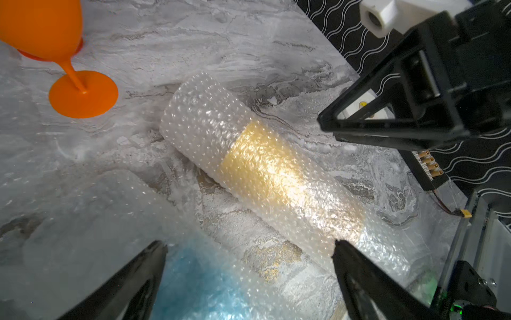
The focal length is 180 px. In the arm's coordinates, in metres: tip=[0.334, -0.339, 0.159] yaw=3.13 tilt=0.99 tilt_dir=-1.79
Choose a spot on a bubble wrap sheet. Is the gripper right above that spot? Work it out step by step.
Bubble wrap sheet: pixel (219, 134)
Spot straight below the gripper: (215, 255)
Offset right in the image ≈ -0.017 m (measured in the arm's xy plane; from this camera angle, the point appears right of the landing spot)
Offset up in the image ≈ 0.110 m
Image right, in the arm's axes = (cos(yaw), sin(yaw)) = (cos(3.13), sin(3.13)) = (-1.000, 0.012)
Image up, in the arm's axes = (-sin(yaw), cos(yaw)) = (-0.012, -1.000)
Move = offset right × image right + offset up × image up = -0.017 × (-1.000, 0.012) + 0.110 × (-0.012, -1.000) = (0.016, -0.110) m
Target = tip + move = (0.334, -0.339) + (0.016, -0.110) = (0.350, -0.449) m
Length of the move = √(0.016² + (-0.110)²) = 0.111 m
Lined up (within 0.02 m)? 0.111 ≥ 0.02, so no
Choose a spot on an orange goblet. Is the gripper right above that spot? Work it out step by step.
Orange goblet: pixel (41, 27)
Spot straight below the gripper: (215, 255)
Offset right in the image ≈ -0.176 m
Offset up in the image ≈ 0.157 m
Image right, in the arm's axes = (cos(yaw), sin(yaw)) = (cos(3.13), sin(3.13)) = (-1.000, 0.012)
Image up, in the arm's axes = (-sin(yaw), cos(yaw)) = (-0.012, -1.000)
Move = offset right × image right + offset up × image up = -0.176 × (-1.000, 0.012) + 0.157 × (-0.012, -1.000) = (0.174, -0.159) m
Target = tip + move = (0.334, -0.339) + (0.174, -0.159) = (0.508, -0.498) m
Length of the move = √(0.174² + (-0.159)²) = 0.236 m
Lined up (within 0.02 m)? 0.236 ≥ 0.02, so no
